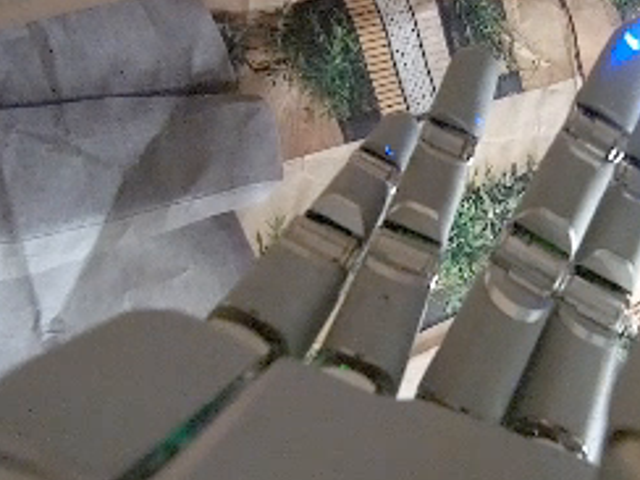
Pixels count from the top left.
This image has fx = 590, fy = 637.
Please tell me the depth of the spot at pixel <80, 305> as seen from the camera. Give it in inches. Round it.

The camera is 21 inches from the spot at pixel <80, 305>.

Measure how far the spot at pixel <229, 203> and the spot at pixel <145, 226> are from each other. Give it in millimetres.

My estimate is 68 millimetres.

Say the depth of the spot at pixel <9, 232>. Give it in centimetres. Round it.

Its depth is about 52 centimetres.

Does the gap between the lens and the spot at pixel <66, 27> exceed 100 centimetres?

No.

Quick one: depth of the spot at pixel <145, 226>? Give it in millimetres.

Close to 539 millimetres.

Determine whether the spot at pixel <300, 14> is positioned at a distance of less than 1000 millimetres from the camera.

Yes.

